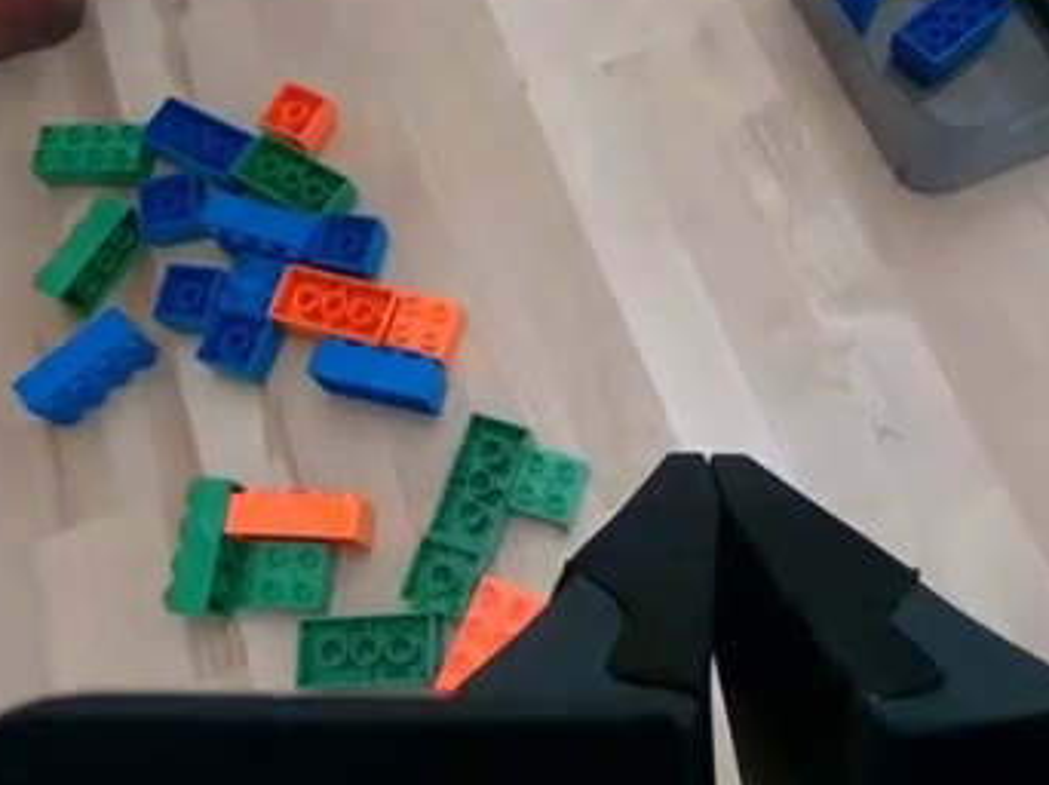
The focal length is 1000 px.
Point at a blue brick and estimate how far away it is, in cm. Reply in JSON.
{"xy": [191, 280], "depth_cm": 54.2}
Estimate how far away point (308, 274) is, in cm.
52.8
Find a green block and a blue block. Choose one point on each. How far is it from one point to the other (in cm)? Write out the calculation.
Green block: at (87, 154), depth ≈ 57.1 cm
Blue block: at (108, 351), depth ≈ 51.2 cm
Gap in the image plane ≈ 11.9 cm
Depth gap = 57.1 - 51.2 = 5.9 cm
Straight-line distance = √(gap in the image plane² + depth gap²) = √(11.9² + 5.9²) = 13.3 cm
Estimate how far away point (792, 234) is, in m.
0.550
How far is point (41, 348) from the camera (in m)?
0.548
